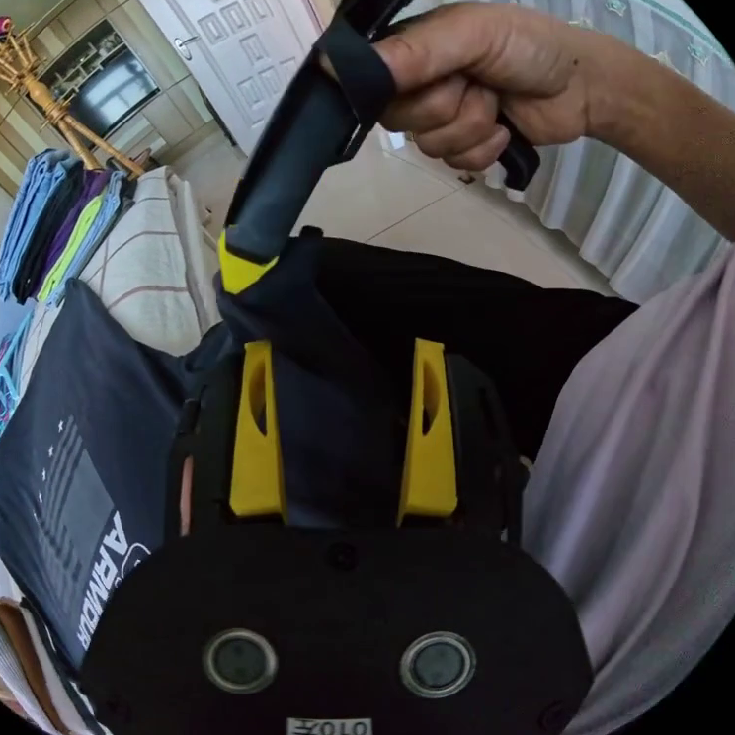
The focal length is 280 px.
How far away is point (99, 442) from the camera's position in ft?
0.77

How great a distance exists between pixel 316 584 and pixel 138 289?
20.55 inches

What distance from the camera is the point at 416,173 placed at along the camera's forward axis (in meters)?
1.20

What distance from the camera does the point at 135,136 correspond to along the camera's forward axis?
1.76 meters

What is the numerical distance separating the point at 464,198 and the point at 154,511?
139.6 centimetres

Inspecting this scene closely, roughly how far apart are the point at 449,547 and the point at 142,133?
422.0cm

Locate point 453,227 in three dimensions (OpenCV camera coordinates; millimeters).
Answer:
(368, -558, 1023)

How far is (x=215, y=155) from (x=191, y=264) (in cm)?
266.0

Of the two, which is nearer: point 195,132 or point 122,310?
point 122,310

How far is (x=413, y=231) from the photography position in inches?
42.15

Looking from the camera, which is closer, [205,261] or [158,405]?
[158,405]

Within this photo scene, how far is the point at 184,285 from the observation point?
425 mm

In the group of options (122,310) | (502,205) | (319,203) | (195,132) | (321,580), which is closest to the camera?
(321,580)

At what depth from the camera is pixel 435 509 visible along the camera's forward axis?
6.6 cm

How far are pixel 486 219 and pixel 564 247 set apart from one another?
13.15 inches

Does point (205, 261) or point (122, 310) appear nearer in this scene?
point (122, 310)

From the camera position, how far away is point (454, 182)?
1.11 meters

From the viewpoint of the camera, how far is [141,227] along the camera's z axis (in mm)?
445

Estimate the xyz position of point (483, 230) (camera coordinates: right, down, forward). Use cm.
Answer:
(47.8, -52.9, 97.9)

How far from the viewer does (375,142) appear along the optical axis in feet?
4.69

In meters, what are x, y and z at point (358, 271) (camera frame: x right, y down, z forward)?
(-0.008, -0.099, 0.276)

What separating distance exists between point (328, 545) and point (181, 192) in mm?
1074

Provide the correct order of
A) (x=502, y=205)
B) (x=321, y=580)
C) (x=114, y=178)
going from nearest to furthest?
1. (x=321, y=580)
2. (x=114, y=178)
3. (x=502, y=205)
